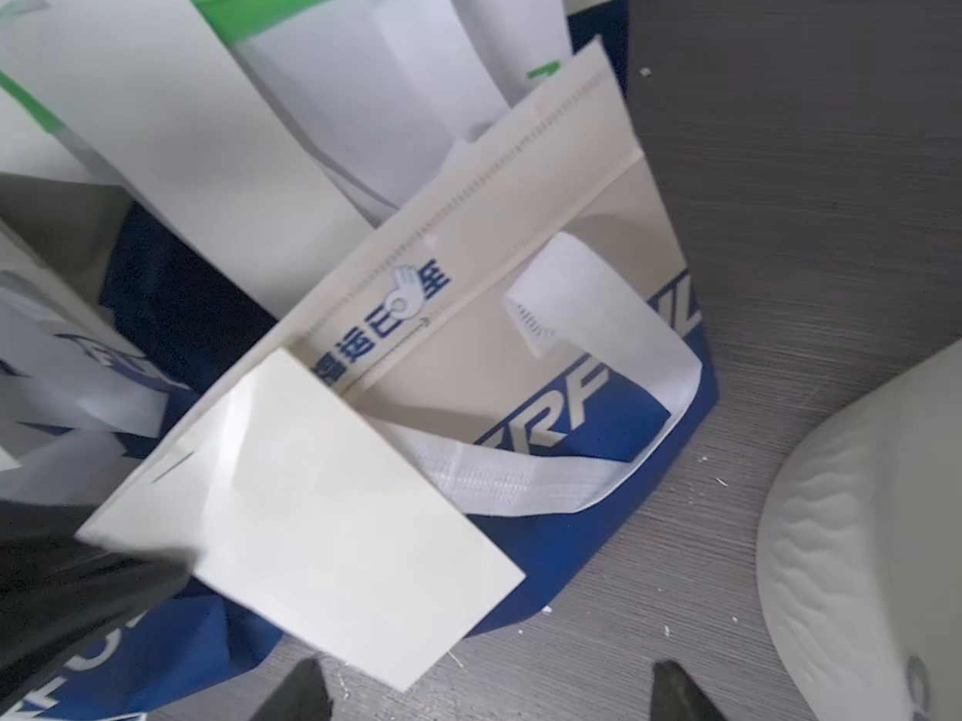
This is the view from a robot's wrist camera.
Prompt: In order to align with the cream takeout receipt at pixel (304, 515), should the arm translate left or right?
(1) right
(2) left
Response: (2) left

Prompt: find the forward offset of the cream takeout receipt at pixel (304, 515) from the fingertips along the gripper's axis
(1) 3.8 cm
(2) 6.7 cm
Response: (2) 6.7 cm

